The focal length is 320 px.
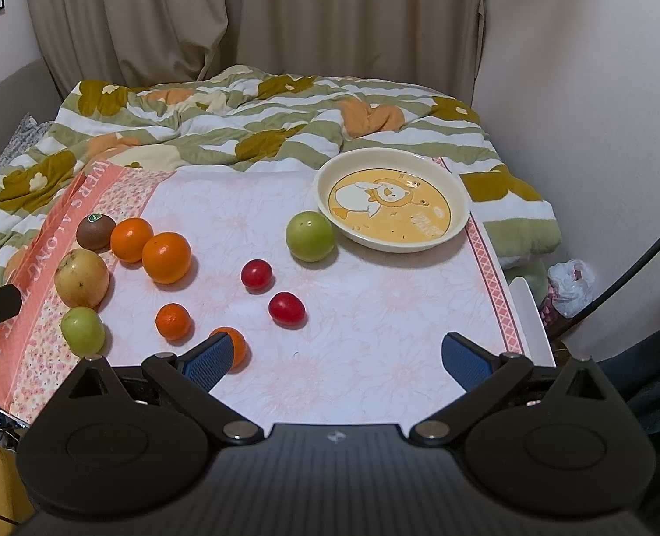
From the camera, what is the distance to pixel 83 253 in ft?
0.974

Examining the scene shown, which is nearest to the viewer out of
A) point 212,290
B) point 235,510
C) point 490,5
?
point 235,510

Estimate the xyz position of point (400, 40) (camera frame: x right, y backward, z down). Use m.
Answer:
(0.316, -1.203, -1.030)

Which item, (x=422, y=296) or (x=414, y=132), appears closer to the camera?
(x=422, y=296)

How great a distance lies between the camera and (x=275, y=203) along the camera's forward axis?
428 mm

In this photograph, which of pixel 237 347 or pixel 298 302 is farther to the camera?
pixel 298 302

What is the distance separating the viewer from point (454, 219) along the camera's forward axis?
0.396 m

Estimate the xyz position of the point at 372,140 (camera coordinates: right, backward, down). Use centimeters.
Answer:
(12.4, -89.8, -37.0)

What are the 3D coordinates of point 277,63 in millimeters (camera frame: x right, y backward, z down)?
(-253, -1311, -958)

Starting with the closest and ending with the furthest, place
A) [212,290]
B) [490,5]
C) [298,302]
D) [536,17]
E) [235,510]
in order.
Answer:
[235,510] < [298,302] < [212,290] < [536,17] < [490,5]

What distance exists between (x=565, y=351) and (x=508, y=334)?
66.1 centimetres

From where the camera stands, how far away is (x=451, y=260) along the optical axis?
37.2 cm

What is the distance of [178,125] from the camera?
0.927 metres

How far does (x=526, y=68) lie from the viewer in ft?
2.667

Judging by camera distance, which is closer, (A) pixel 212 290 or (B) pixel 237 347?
(B) pixel 237 347

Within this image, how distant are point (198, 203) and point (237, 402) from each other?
0.936 feet

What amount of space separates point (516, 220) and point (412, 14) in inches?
45.46

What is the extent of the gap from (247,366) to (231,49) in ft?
4.778

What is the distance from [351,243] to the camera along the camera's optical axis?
386 mm

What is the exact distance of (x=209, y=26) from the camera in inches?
39.47

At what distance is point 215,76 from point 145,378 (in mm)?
1477

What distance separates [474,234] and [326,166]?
8.54 inches

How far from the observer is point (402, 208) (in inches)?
16.57
